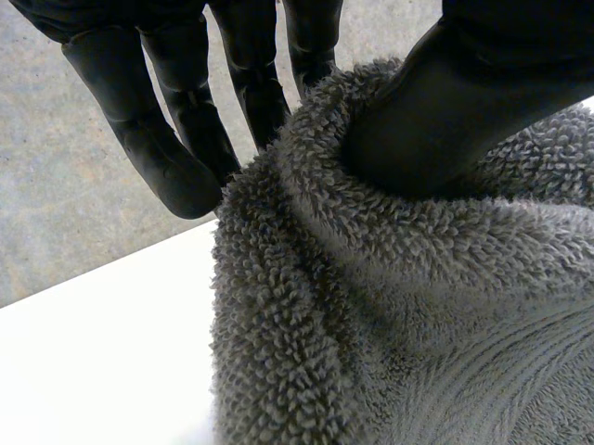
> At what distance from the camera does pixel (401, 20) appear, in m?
About 0.717 m from the camera.
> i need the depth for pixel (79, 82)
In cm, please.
53.6 cm or so.
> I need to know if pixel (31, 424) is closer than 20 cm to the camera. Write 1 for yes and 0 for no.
0
